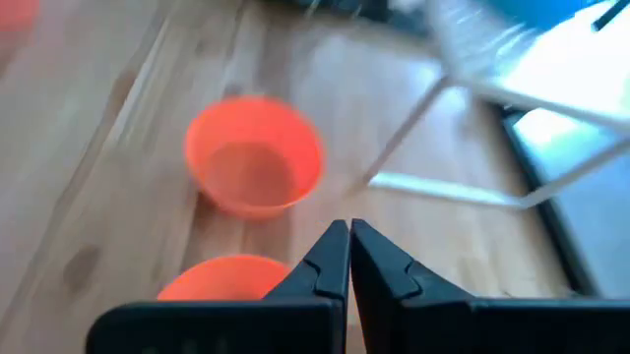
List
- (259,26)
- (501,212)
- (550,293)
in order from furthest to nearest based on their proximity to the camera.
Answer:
(259,26) → (501,212) → (550,293)

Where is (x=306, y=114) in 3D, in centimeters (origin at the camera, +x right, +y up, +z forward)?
(-1.7, 7.7, 38.2)

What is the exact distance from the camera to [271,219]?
0.293m

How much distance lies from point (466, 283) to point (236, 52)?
1.218 ft

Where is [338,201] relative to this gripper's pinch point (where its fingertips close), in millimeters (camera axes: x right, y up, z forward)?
(7, -3, 218)

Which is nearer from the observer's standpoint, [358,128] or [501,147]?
[358,128]

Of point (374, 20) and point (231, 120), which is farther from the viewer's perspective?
point (374, 20)

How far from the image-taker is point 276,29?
1.499ft

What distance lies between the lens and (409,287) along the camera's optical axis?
6.4 centimetres

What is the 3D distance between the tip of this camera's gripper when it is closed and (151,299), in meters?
0.190

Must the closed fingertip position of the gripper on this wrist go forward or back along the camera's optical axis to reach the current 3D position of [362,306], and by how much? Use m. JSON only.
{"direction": "back", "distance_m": 0.023}

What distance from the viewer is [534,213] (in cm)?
41.0

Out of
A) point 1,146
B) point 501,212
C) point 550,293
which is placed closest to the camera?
point 1,146

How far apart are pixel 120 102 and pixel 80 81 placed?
44mm

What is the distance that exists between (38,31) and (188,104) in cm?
16.7

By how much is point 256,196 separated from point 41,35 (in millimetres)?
277

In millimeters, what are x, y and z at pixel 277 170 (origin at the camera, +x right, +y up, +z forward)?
(-44, 9, 323)

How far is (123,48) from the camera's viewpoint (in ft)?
1.150

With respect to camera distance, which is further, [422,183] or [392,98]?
[392,98]

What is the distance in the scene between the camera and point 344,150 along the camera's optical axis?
36.8 cm

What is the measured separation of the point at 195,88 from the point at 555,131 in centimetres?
52.2

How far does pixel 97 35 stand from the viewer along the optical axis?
35.0 centimetres

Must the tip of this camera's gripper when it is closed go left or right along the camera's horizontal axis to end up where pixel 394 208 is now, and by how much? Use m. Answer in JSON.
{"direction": "right", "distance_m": 0.067}

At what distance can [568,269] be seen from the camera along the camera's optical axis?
364 millimetres

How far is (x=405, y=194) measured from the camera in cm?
36.0

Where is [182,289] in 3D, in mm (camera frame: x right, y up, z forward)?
(-87, -69, 202)

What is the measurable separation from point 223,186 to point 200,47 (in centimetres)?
19.8
